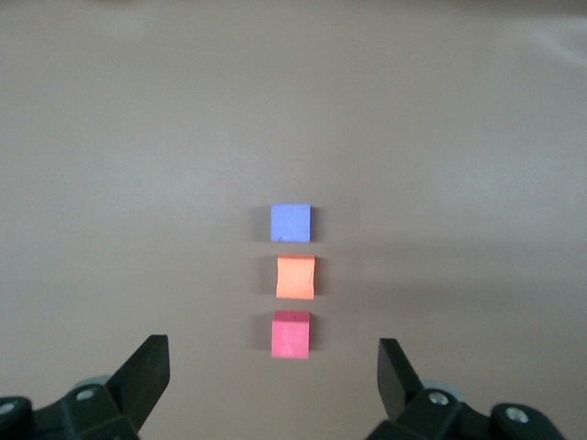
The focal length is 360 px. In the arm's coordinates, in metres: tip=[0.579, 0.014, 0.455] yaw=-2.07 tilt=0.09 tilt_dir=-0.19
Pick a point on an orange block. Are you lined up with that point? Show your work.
Orange block: at (294, 268)
Going straight down, the gripper lands at: (298, 262)
Error right in the image: about -0.006 m
Error up in the image: about -0.009 m
Image right, in the arm's axes = (cos(yaw), sin(yaw)) = (cos(-2.07), sin(-2.07)) = (-0.479, -0.878)
Image up, in the arm's axes = (-sin(yaw), cos(yaw)) = (0.878, -0.479)
Move = error right * image right + error up * image up = -0.006 * (-0.479, -0.878) + (-0.009) * (0.878, -0.479) = (-0.005, 0.010) m
New position = tip + move = (0.579, 0.014) + (-0.005, 0.010) = (0.574, 0.024) m
Distance to move = sqrt((-0.005)^2 + 0.010^2) = 0.011 m
Lined up (within 0.02 m)? 0.011 < 0.02, so yes
